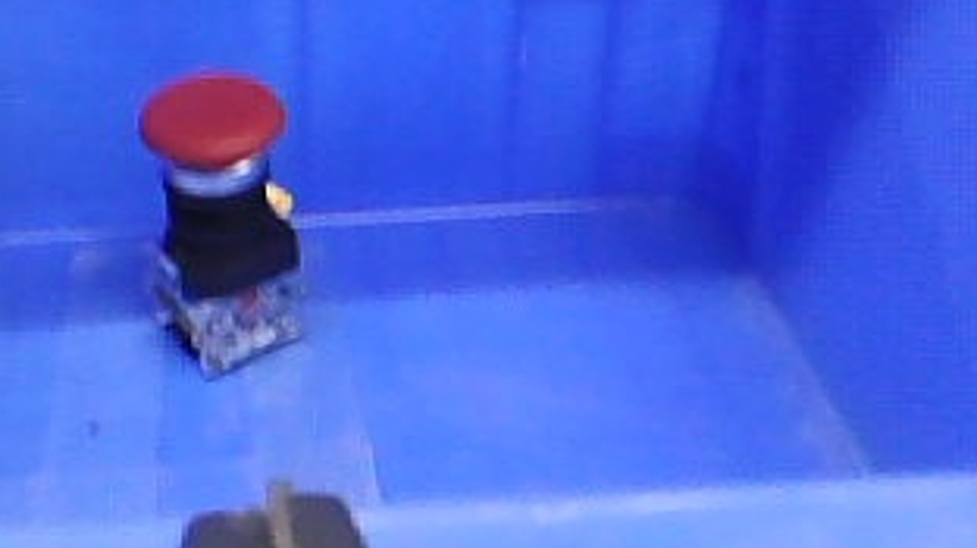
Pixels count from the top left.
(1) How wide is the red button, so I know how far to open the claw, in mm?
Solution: Approximately 36 mm.
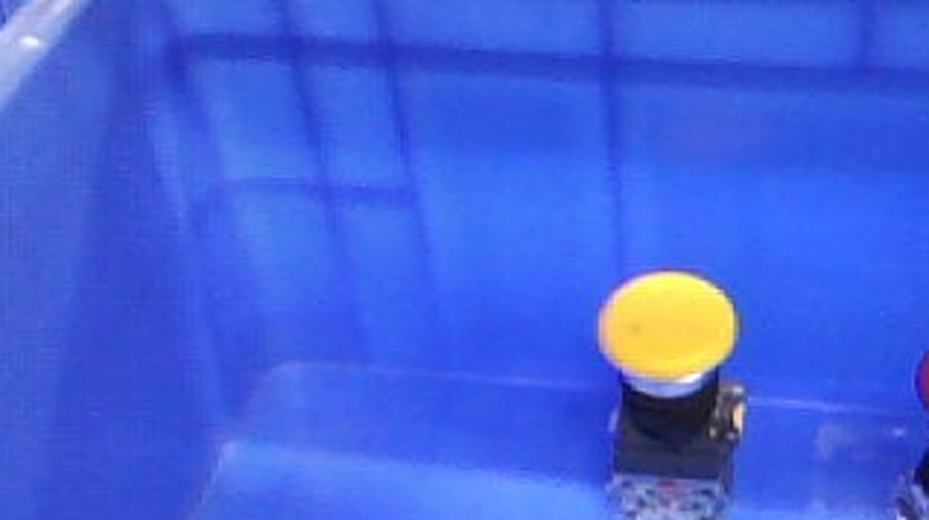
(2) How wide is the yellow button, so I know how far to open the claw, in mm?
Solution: Approximately 36 mm.
